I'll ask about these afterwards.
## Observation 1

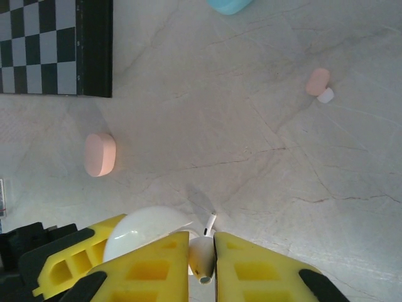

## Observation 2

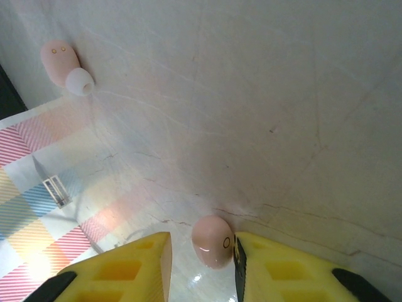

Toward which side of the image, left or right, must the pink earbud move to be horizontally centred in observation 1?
left
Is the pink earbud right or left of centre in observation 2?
left
